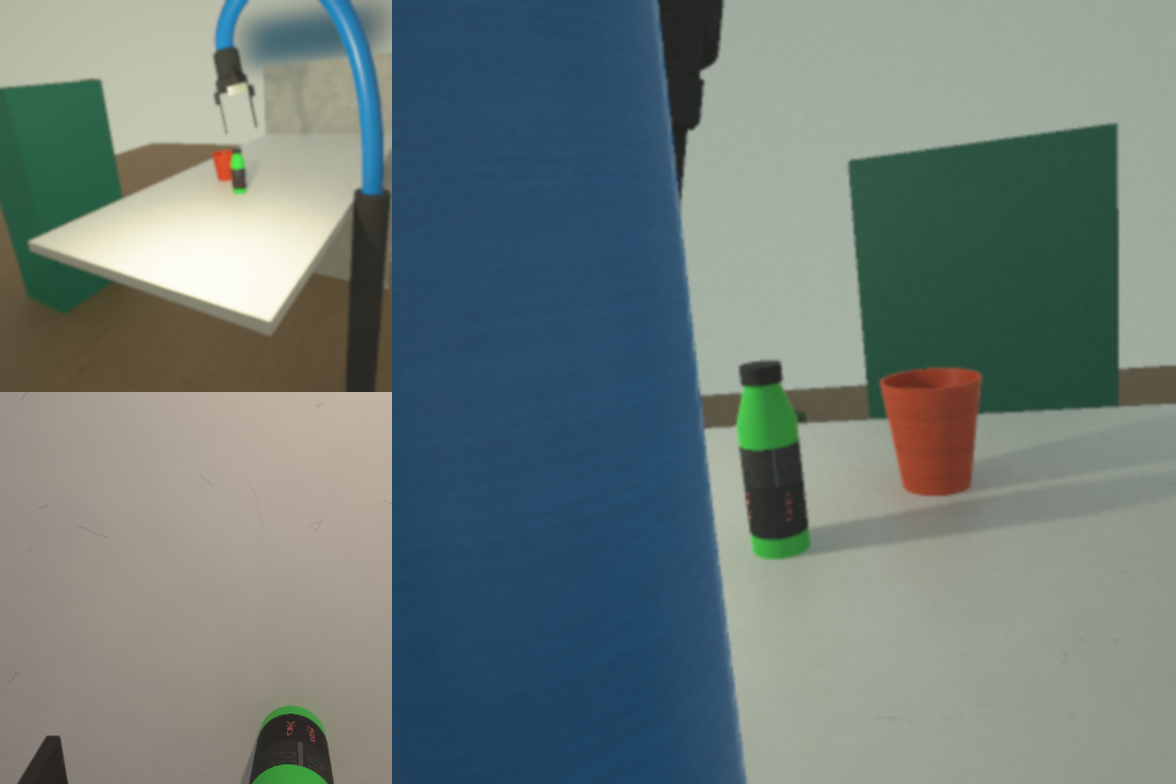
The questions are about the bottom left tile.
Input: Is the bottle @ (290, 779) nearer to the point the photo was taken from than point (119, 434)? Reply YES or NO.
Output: YES
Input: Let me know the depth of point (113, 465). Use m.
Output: 0.315 m
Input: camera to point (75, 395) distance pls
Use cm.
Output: 31.7 cm
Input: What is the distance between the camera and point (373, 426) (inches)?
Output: 10.9 in
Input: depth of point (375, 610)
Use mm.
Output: 288 mm
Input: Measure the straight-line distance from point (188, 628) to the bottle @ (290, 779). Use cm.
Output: 12.8 cm
